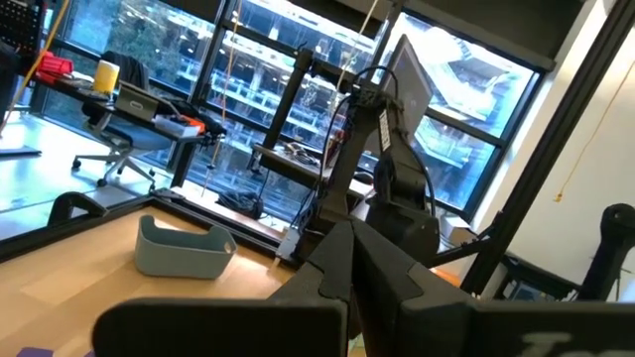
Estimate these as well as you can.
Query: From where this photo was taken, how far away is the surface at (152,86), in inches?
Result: About 135.2 inches
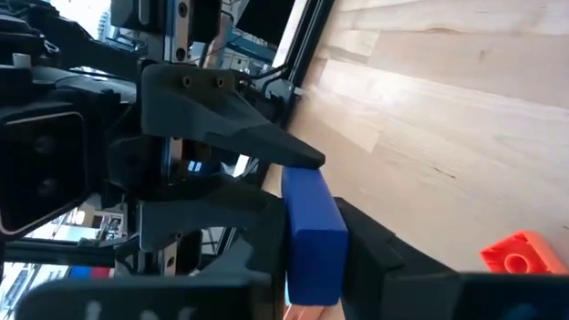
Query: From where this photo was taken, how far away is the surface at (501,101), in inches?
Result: About 8.8 inches
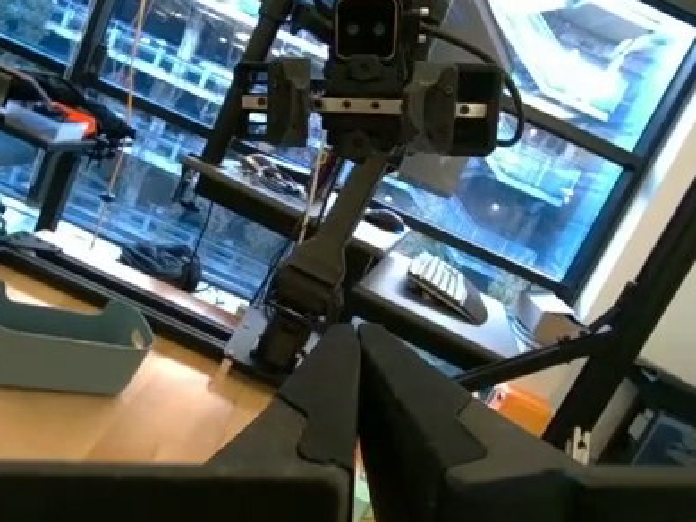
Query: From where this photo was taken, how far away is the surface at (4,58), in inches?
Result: About 126.9 inches
